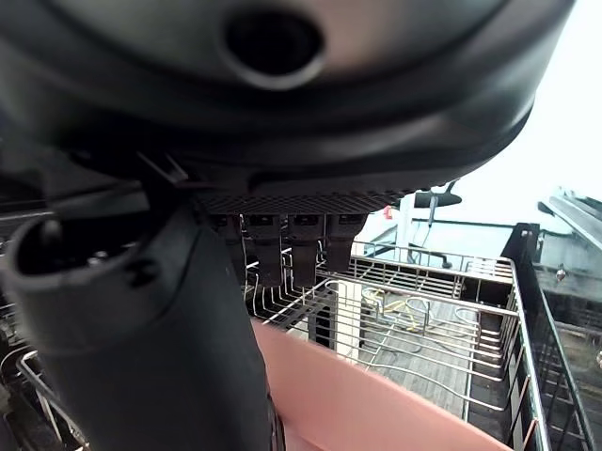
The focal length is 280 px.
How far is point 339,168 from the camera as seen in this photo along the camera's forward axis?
0.199 ft

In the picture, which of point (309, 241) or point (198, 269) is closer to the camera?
point (198, 269)

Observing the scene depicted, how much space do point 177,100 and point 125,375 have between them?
0.05 meters

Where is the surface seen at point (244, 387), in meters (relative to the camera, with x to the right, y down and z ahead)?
(-0.014, 0.037, 0.070)

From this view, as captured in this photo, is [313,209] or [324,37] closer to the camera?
[324,37]

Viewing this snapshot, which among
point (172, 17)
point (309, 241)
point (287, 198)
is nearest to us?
point (172, 17)

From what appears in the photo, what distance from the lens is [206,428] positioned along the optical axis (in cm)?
6.2

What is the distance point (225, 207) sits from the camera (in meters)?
0.07

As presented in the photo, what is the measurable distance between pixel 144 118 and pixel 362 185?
0.150ft

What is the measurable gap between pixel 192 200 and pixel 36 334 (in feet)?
0.11

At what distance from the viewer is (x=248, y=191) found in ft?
0.22

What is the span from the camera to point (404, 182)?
65 millimetres

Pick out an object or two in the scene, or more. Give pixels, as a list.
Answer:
- pink dish (376, 399)

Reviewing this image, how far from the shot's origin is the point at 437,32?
42 mm

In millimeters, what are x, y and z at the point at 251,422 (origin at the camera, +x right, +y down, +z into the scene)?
(-12, 48, 73)

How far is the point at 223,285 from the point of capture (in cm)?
6.5

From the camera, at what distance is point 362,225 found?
0.12m
